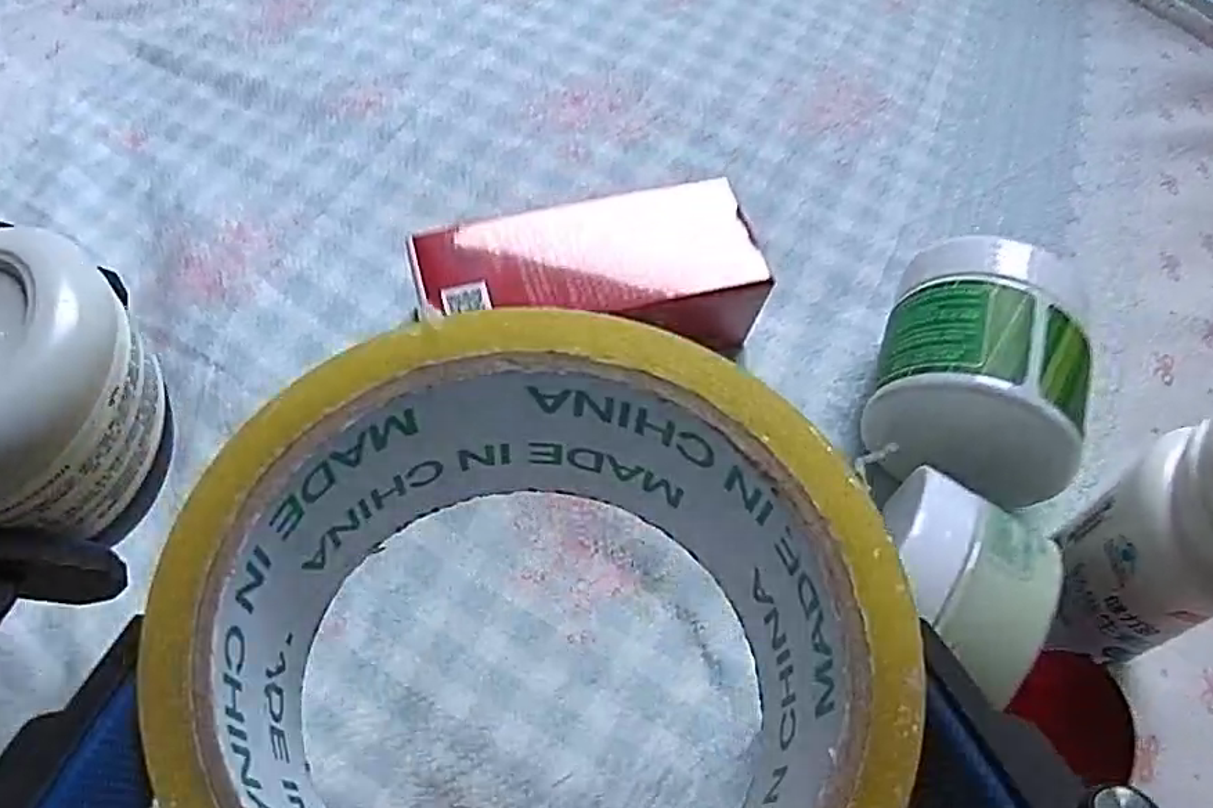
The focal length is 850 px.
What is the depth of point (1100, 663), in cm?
19.9
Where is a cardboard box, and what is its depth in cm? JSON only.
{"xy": [672, 255], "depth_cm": 24.8}
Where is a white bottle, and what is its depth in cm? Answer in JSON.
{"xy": [1180, 543], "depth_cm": 15.2}
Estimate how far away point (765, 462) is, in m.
0.103
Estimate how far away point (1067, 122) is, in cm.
33.2
